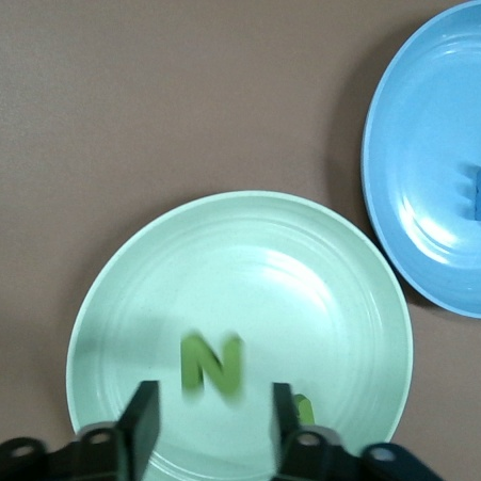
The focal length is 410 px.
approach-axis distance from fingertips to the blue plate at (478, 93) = 12 centimeters.
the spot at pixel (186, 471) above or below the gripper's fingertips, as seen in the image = Below.
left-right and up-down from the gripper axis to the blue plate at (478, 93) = Right: 17 centimeters, then up: 16 centimeters.
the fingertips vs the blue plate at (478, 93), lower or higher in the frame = Lower.
